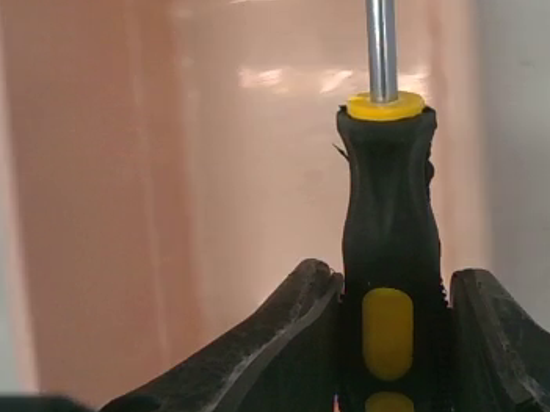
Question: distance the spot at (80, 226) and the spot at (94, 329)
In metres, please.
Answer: The distance separating the spot at (80, 226) and the spot at (94, 329) is roughly 0.054 m.

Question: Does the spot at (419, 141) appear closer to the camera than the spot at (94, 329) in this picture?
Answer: Yep.

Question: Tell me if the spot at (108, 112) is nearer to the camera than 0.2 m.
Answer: Nope.

